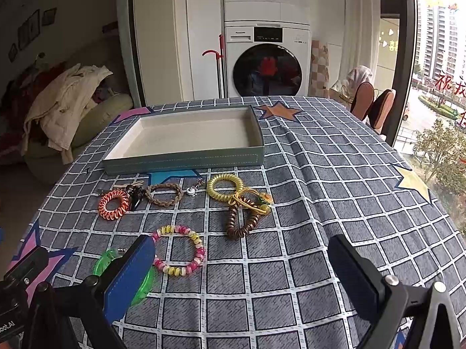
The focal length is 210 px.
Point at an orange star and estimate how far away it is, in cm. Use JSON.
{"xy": [278, 110], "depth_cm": 54.8}
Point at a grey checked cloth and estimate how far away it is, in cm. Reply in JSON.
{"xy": [267, 312], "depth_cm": 15.8}
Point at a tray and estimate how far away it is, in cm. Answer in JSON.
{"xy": [219, 137], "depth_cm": 41.5}
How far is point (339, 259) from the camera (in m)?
0.088
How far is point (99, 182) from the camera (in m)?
0.313
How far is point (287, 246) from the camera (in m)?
0.216
